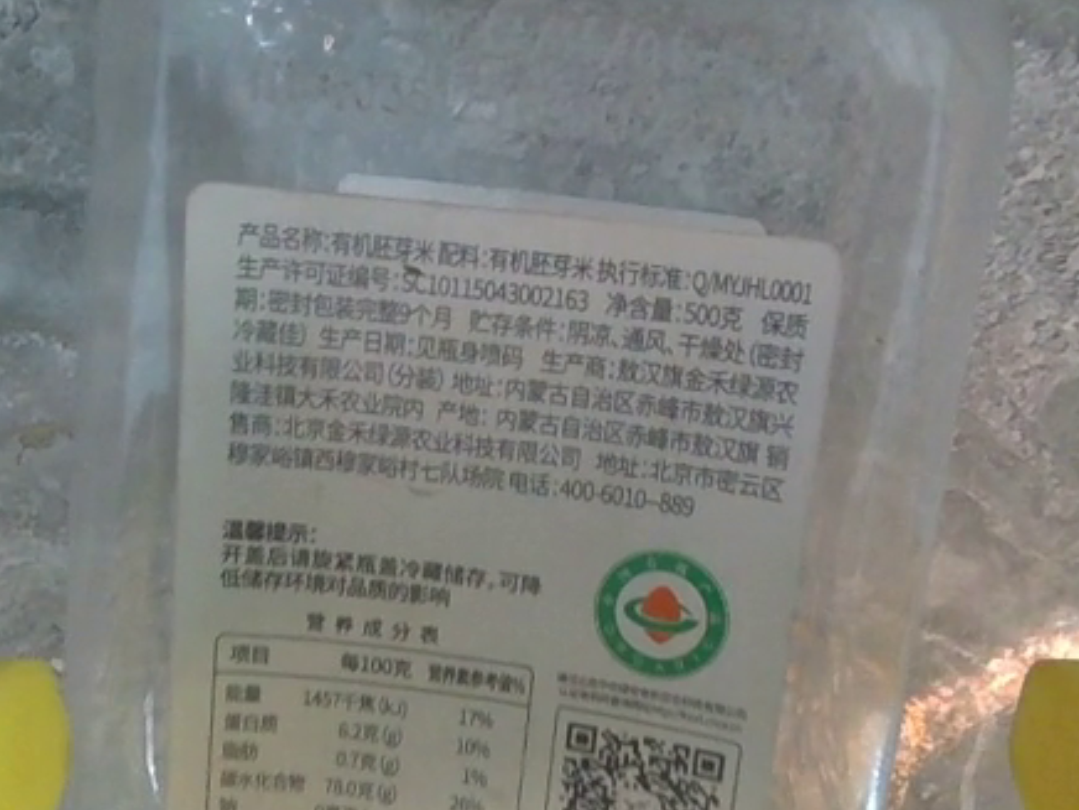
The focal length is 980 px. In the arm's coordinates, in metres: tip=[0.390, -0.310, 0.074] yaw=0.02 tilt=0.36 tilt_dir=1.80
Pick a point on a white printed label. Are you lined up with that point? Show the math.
White printed label: pixel (577, 677)
Where the gripper would land: (535, 714)
Gap right in the image ~ 0.004 m
Gap up in the image ~ 0.004 m
Image right, in the arm's axes = (cos(yaw), sin(yaw)) = (cos(0.02), sin(0.02)) = (1.000, 0.020)
Image up, in the arm's axes = (-sin(yaw), cos(yaw)) = (-0.020, 1.000)
Move = gap right * image right + gap up * image up = 0.004 * (1.000, 0.020) + 0.004 * (-0.020, 1.000) = (0.004, 0.004) m
New position = tip + move = (0.390, -0.310) + (0.004, 0.004) = (0.394, -0.306) m
Distance to move = sqrt(0.004**2 + 0.004**2) = 0.006 m
Lined up (within 0.02 m)? 0.006 < 0.02, so yes
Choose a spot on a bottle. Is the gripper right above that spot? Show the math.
Bottle: pixel (550, 157)
Where the gripper would land: (535, 714)
Gap right in the image ~ -0.001 m
Gap up in the image ~ 0.058 m
Image right, in the arm's axes = (cos(yaw), sin(yaw)) = (cos(0.02), sin(0.02)) = (1.000, 0.020)
Image up, in the arm's axes = (-sin(yaw), cos(yaw)) = (-0.020, 1.000)
Move = gap right * image right + gap up * image up = -0.001 * (1.000, 0.020) + 0.058 * (-0.020, 1.000) = (-0.002, 0.058) m
New position = tip + move = (0.390, -0.310) + (-0.002, 0.058) = (0.388, -0.252) m
Distance to move = sqrt((-0.002)**2 + 0.058**2) = 0.058 m
Lined up (within 0.02 m)? 0.058 >= 0.02, so no
